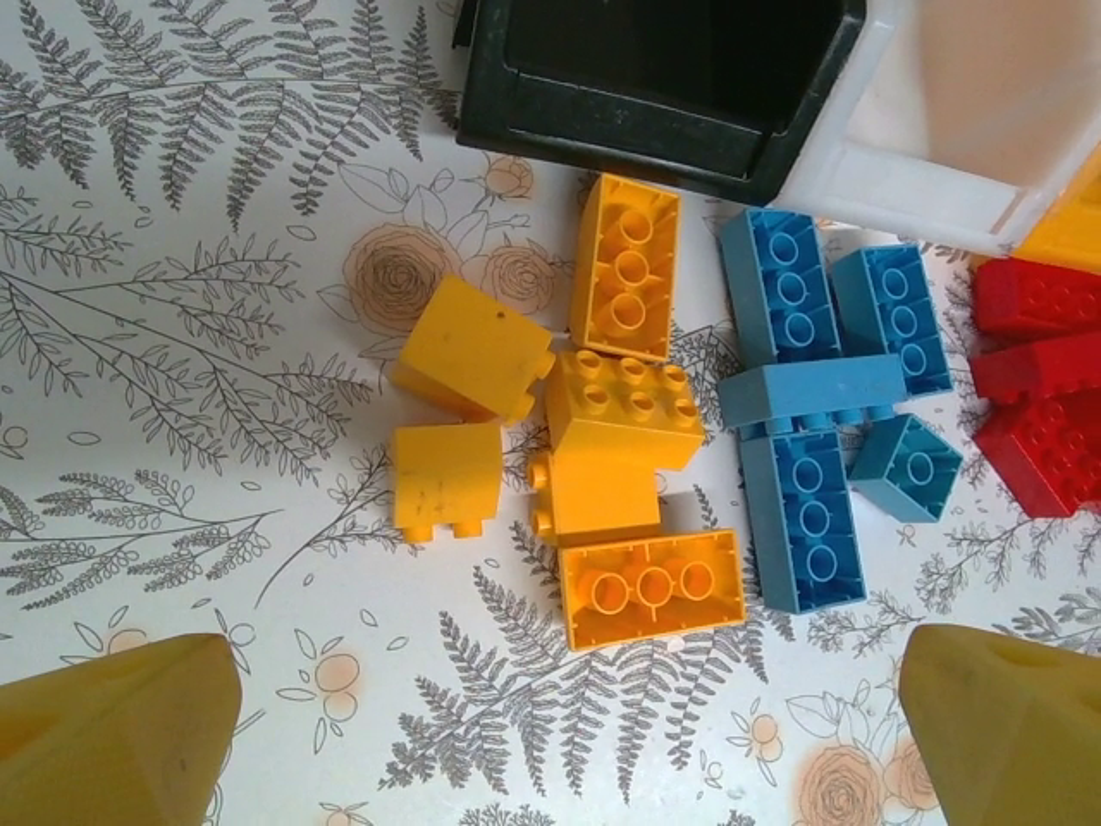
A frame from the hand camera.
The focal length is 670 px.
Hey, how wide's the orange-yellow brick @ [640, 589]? 0.031m
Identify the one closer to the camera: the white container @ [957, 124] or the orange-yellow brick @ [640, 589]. the orange-yellow brick
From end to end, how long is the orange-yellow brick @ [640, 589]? 0.062m
